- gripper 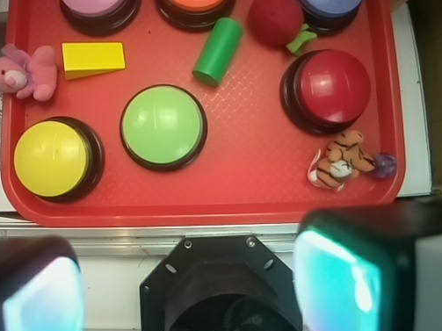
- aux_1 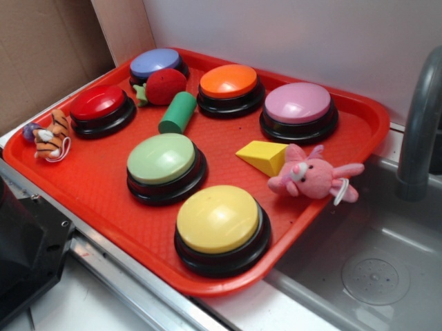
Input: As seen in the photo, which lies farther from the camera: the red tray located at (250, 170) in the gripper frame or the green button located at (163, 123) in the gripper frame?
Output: the red tray
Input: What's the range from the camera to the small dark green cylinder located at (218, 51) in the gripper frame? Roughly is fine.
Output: ~27 cm
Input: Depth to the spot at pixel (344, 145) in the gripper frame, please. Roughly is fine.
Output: ~28 cm
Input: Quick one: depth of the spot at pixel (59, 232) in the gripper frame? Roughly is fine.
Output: ~28 cm
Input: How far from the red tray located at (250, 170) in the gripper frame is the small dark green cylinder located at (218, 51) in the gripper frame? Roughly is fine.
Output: ~12 cm
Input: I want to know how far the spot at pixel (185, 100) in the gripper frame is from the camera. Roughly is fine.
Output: ~26 cm
